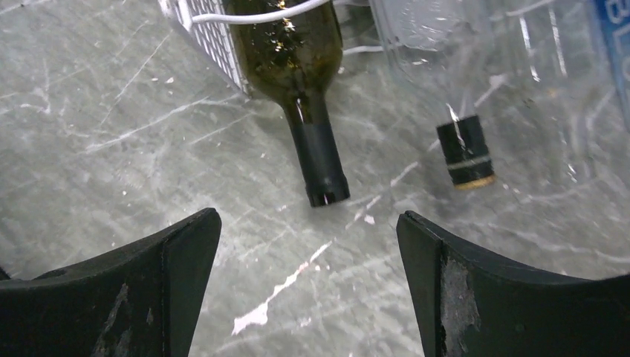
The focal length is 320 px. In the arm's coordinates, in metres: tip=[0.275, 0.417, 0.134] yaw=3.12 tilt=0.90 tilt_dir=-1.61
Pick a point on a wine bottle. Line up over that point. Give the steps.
Wine bottle: at (290, 48)
Where the gripper would land: (311, 206)
Error right in the image ≈ -0.013 m
Error up in the image ≈ 0.101 m
Image right, in the arm's axes = (cos(yaw), sin(yaw)) = (cos(3.12), sin(3.12)) = (-1.000, 0.022)
Image up, in the arm's axes = (-sin(yaw), cos(yaw)) = (-0.022, -1.000)
Move = error right × image right + error up × image up = -0.013 × (-1.000, 0.022) + 0.101 × (-0.022, -1.000) = (0.011, -0.101) m
Target = tip + move = (0.275, 0.417) + (0.011, -0.101) = (0.286, 0.316) m
Distance to move = √(0.011² + (-0.101)²) = 0.102 m
Lined up already (within 0.02 m)? 0.102 ≥ 0.02, so no
